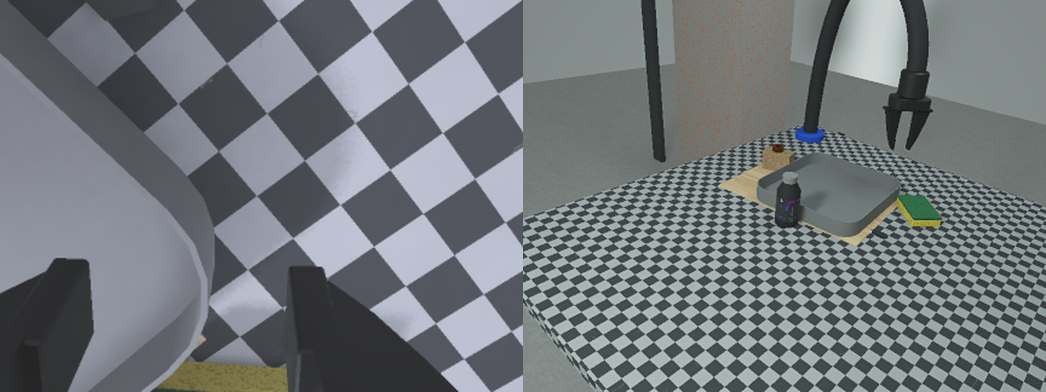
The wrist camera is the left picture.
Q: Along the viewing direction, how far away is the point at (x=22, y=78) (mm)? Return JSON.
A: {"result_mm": 164}
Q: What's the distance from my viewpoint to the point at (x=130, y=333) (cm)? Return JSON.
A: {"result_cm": 23.2}
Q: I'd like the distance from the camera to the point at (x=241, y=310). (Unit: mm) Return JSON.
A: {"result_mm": 233}
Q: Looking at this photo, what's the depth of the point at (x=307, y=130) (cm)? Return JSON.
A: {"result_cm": 20.8}
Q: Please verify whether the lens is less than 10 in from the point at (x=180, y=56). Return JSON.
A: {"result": true}
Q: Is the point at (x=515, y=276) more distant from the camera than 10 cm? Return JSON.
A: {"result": true}
